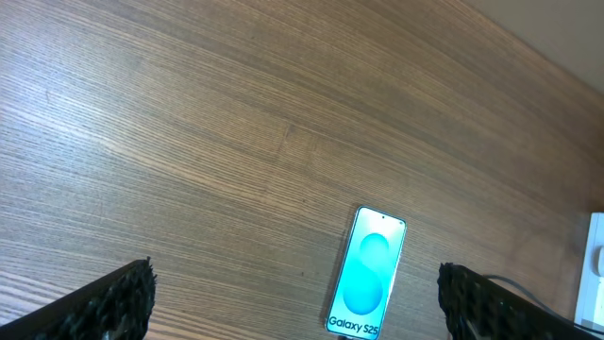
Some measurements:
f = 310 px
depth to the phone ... 0.36 m.
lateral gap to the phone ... 0.08 m right.
